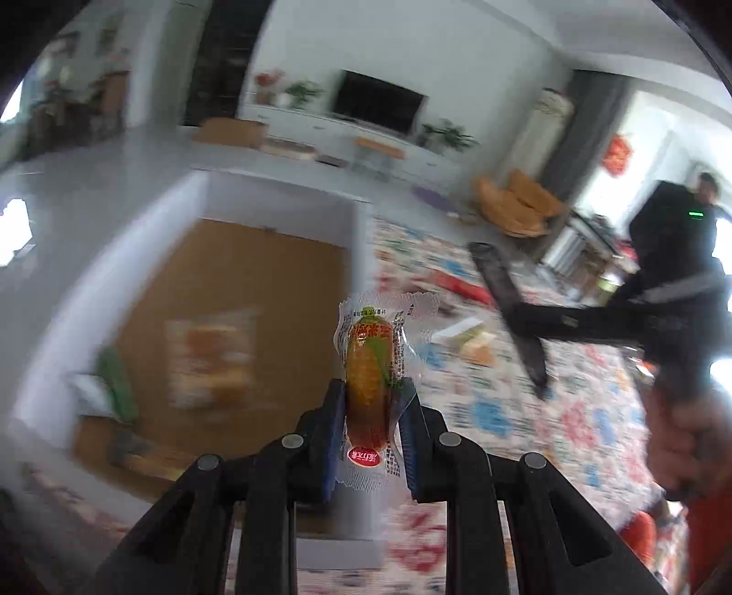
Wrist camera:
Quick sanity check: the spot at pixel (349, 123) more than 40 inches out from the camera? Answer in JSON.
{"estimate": true}
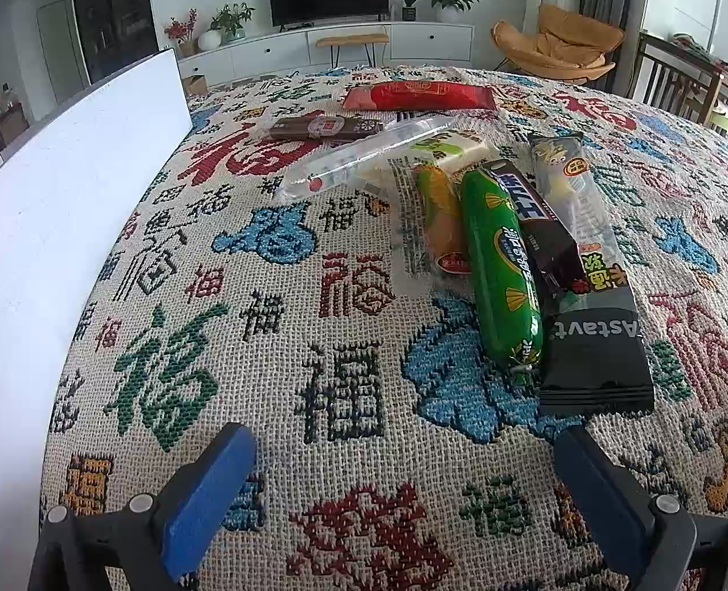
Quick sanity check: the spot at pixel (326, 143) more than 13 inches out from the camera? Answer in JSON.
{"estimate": false}
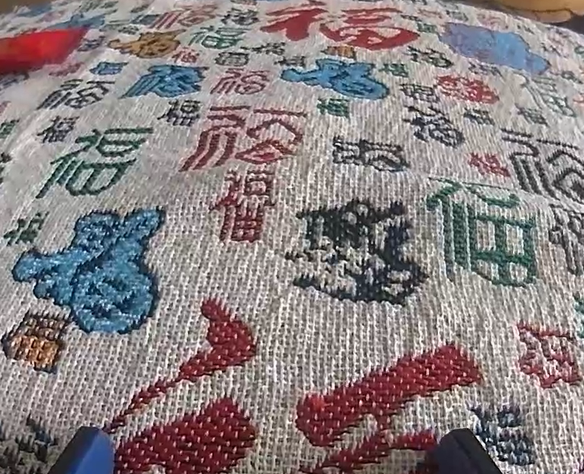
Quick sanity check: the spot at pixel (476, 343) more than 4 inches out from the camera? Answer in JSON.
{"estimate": true}
